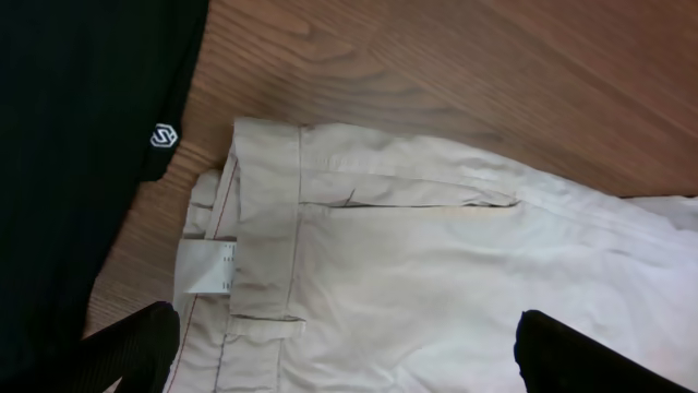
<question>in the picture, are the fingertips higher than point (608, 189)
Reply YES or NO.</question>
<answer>NO</answer>
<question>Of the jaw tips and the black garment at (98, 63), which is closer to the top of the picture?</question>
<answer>the black garment at (98, 63)</answer>
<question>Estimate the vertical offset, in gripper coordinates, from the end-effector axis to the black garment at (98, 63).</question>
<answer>4.9 cm up</answer>
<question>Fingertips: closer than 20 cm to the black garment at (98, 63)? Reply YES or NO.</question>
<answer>NO</answer>
